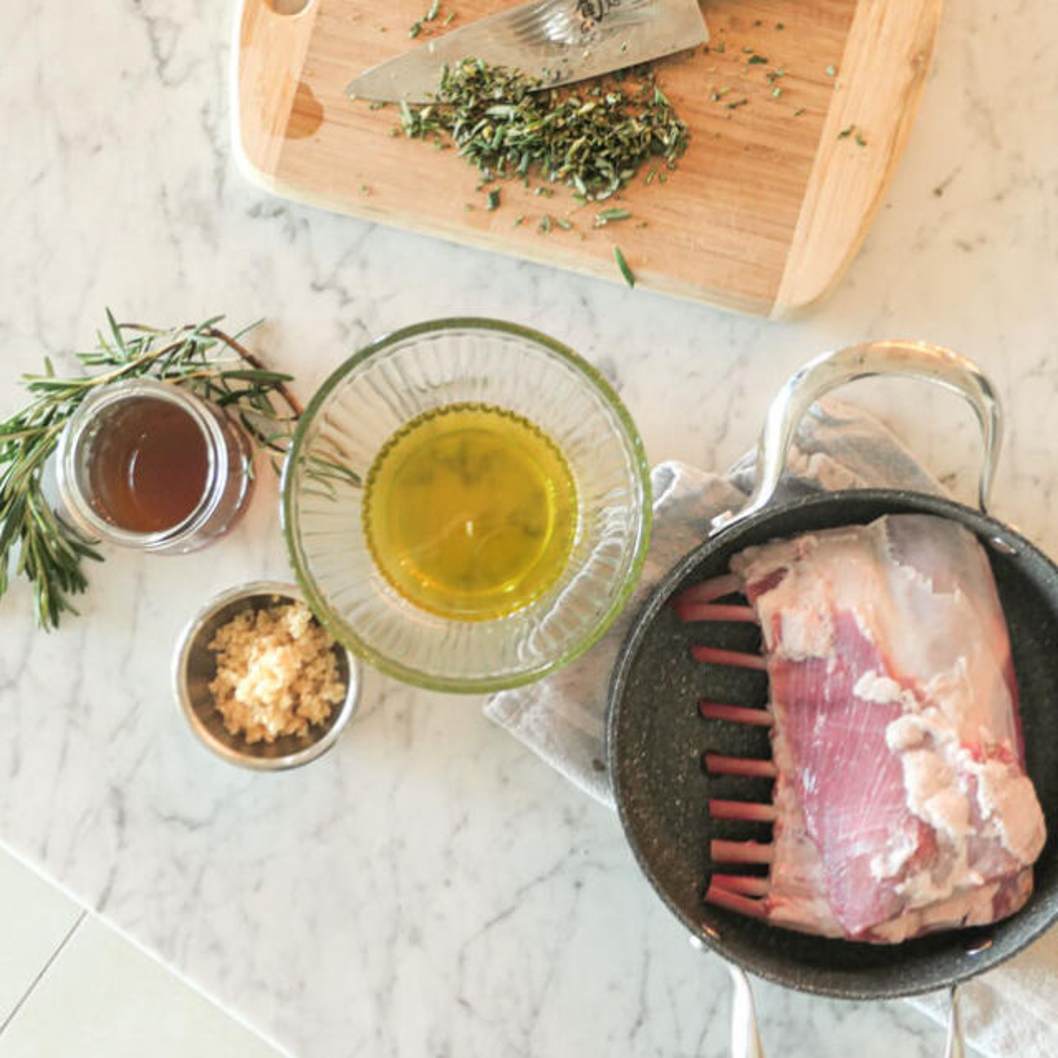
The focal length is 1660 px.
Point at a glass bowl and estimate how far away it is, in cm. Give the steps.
Location: (396, 404)
Opposite edges: (434, 323), (497, 689)
Apparent size = sqrt((497 - 434)^2 + (689 - 323)^2) = 371 px
True size ≈ 16.7 cm
Distance = focal length * true size / apparent size = 1660 * 16.7 / 371 = 74.7 cm
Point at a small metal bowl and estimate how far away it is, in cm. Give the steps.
Location: (204, 671)
Opposite edges: (197, 613), (308, 760)
Apparent size = sqrt((308 - 197)^2 + (760 - 613)^2) = 184 px
True size ≈ 8.7 cm
Distance = focal length * true size / apparent size = 1660 * 8.7 / 184 = 78.5 cm
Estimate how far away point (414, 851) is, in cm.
81.3
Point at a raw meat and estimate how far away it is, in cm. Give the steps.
Location: (891, 730)
Opposite edges: (868, 527), (914, 934)
Apparent size = sqrt((914 - 868)^2 + (934 - 527)^2) = 410 px
True size ≈ 17.9 cm
Distance = focal length * true size / apparent size = 1660 * 17.9 / 410 = 72.5 cm
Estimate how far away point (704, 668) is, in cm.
76.8
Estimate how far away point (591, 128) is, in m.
0.771
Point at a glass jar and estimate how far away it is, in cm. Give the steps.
Location: (149, 467)
Opposite edges: (48, 464), (254, 471)
Apparent size = sqrt((254 - 48)^2 + (471 - 464)^2) = 206 px
True size ≈ 9.4 cm
Distance = focal length * true size / apparent size = 1660 * 9.4 / 206 = 75.7 cm
